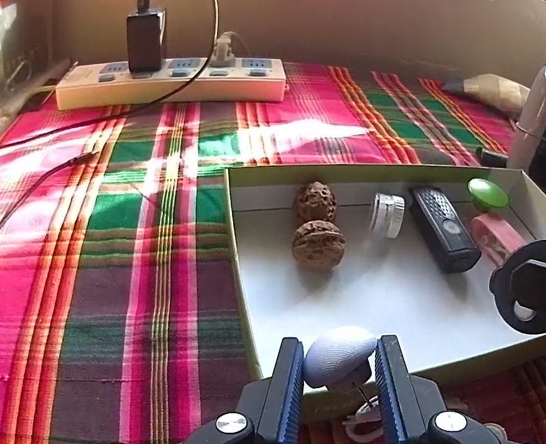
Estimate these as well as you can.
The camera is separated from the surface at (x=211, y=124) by 34.6 cm.
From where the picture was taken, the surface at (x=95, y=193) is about 26.1 cm away.
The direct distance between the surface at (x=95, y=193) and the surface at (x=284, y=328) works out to 17.1 cm.
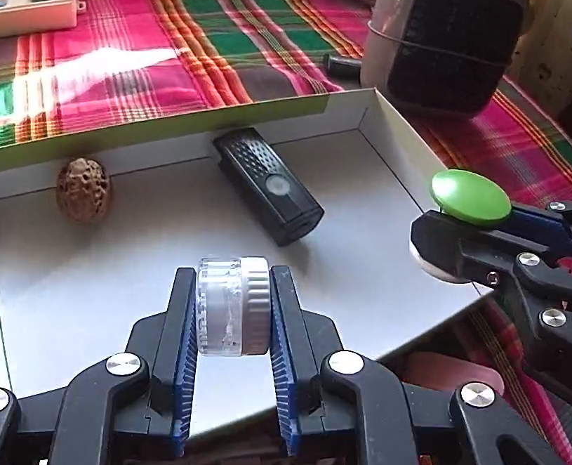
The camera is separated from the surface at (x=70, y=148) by 18.6 cm.
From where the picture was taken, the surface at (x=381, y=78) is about 28.7 cm away.
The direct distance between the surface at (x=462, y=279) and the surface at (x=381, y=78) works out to 18.6 cm.
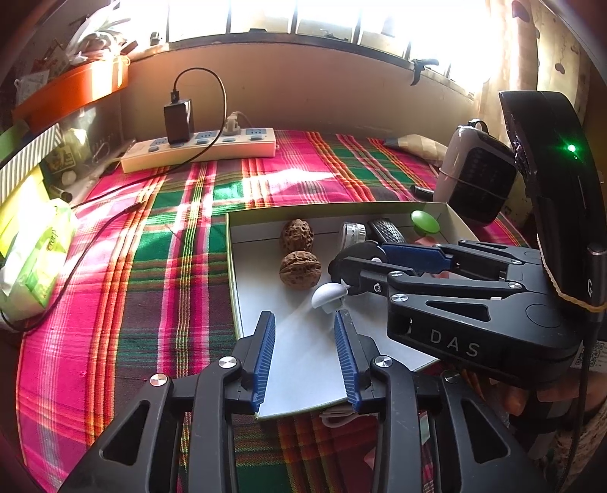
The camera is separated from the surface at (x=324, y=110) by 45.5 cm.
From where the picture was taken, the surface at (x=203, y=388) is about 6.2 cm away.
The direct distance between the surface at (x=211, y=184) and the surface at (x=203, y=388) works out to 25.1 cm.
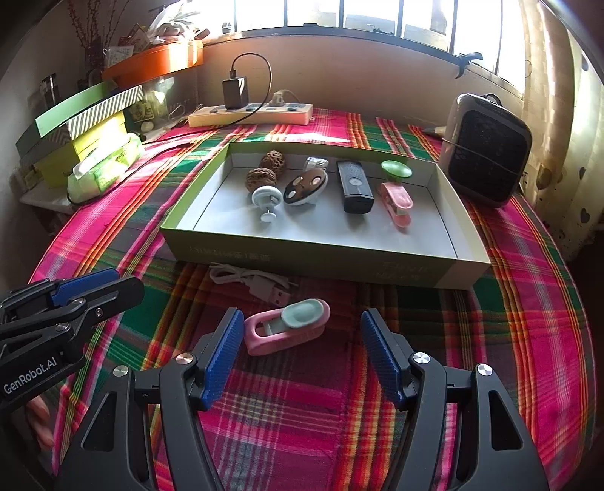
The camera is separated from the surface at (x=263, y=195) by 18.7 cm.
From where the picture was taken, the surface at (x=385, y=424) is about 9.6 cm away.
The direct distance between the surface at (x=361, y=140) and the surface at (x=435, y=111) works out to 31.2 cm.
